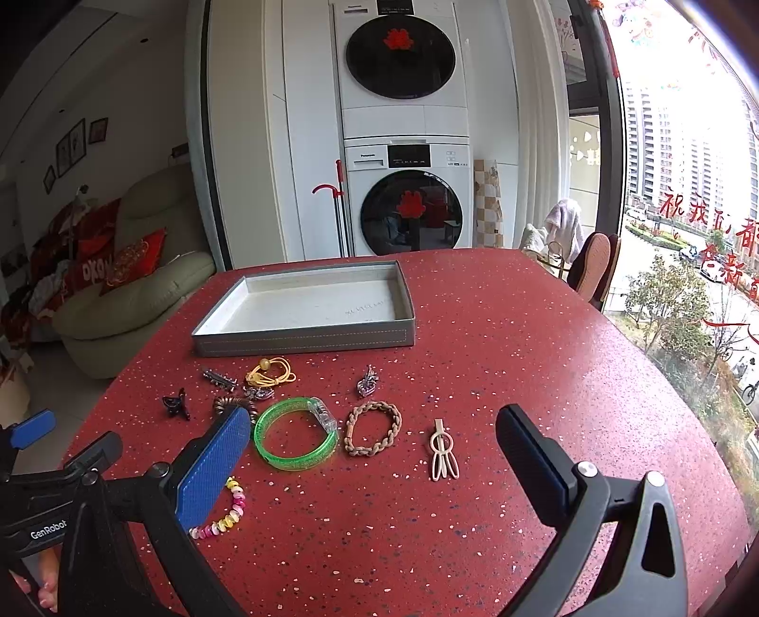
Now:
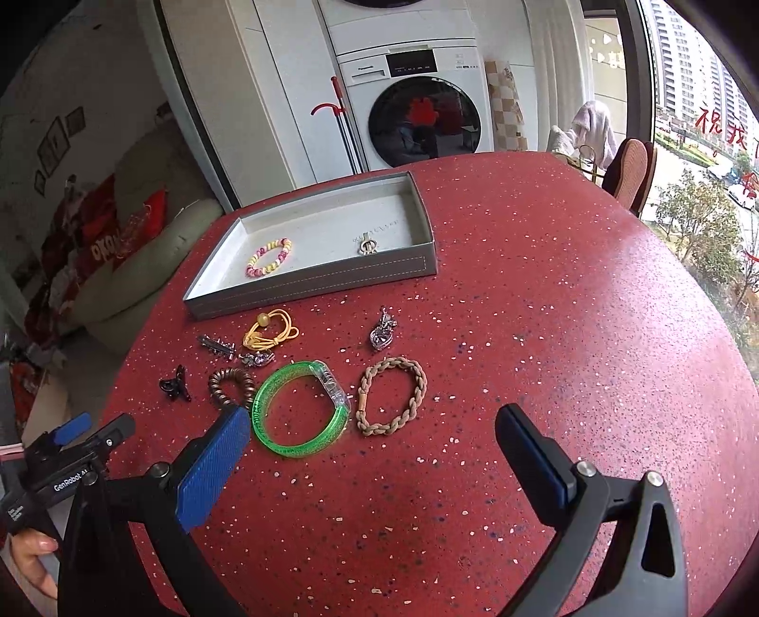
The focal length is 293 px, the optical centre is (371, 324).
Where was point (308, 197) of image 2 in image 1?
[308, 270]
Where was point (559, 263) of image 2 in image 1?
[514, 340]
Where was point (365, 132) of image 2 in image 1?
[356, 218]
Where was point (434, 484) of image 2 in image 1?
[407, 494]
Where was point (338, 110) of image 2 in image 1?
[337, 193]
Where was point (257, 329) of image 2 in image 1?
[258, 371]
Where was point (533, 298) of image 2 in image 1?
[490, 365]
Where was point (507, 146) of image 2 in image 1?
[484, 242]
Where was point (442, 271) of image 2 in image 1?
[417, 343]
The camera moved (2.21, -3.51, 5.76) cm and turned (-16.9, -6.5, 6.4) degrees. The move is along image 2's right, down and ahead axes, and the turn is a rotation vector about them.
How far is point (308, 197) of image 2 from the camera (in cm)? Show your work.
Same point in image 1: (308, 270)
Lens distortion: too large to triangulate
Depth ≈ 42.2 cm
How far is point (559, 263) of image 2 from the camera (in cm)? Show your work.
Same point in image 1: (514, 340)
Lens distortion: too large to triangulate
Depth ≈ 24.6 cm
